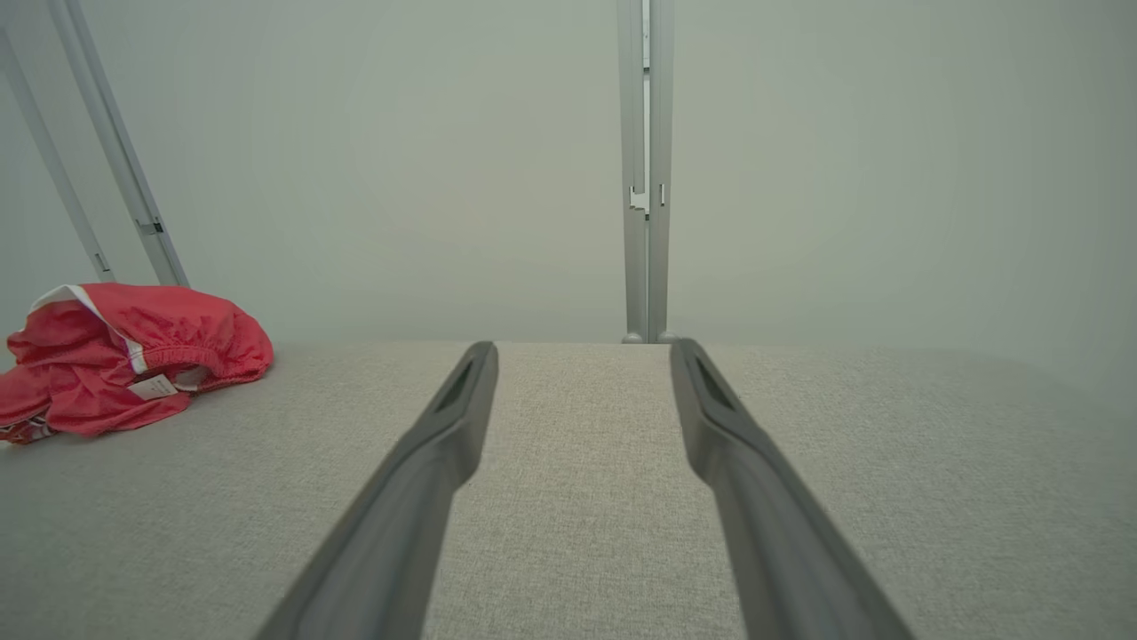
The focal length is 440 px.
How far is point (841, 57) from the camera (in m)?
0.584
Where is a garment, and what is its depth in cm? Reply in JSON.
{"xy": [124, 348], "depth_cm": 39.3}
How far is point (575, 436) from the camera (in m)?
0.337
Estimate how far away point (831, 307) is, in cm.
72.2
